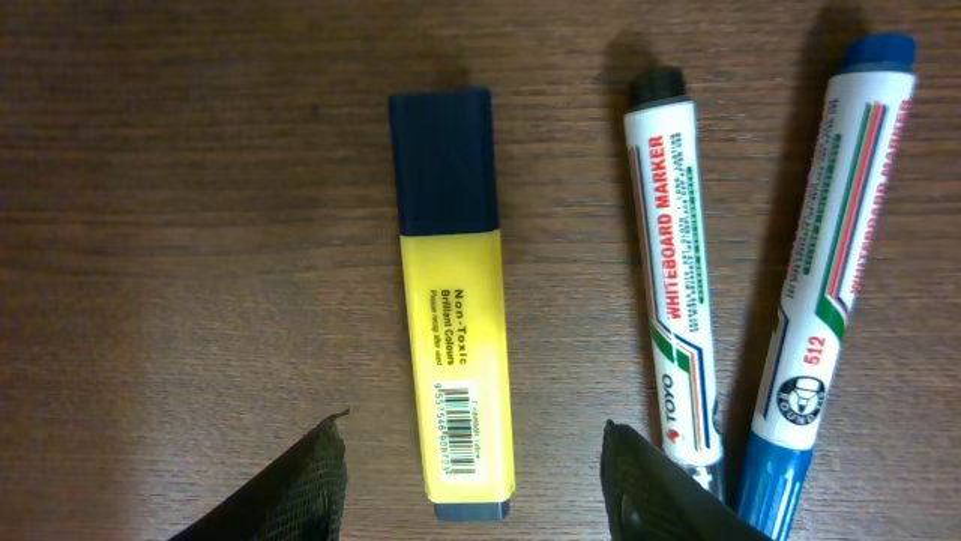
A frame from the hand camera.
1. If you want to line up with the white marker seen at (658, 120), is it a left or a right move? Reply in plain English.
The lateral correction needed for the white marker seen at (658, 120) is to the right.
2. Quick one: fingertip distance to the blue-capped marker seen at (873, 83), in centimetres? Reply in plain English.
Straight-line range from the fingertips to the blue-capped marker seen at (873, 83): 11.8 centimeters.
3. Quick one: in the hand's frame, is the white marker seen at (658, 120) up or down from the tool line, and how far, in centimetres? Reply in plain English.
On the wrist cam picture, the white marker seen at (658, 120) is away from where the fingers aim, vertically, by 5.6 centimeters up.
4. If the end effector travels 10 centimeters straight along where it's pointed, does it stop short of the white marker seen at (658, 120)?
No
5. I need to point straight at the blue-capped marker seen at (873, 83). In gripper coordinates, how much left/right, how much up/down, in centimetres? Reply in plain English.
The sideways and vertical offset from the gripper's axis to the blue-capped marker seen at (873, 83) is 8.9 centimeters right and 6.4 centimeters up.
